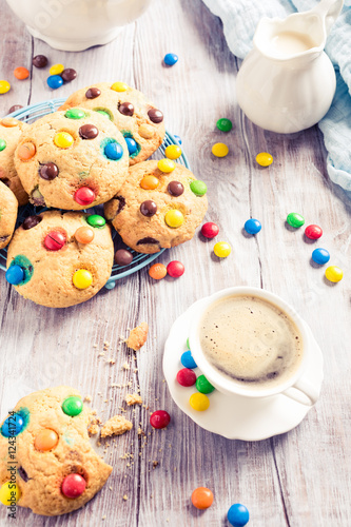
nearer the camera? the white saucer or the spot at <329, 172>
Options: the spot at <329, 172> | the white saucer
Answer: the white saucer
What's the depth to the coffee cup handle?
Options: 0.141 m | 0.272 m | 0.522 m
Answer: 0.522 m
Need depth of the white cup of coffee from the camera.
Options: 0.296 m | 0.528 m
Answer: 0.528 m
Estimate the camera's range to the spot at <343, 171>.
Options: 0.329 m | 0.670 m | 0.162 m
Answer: 0.670 m
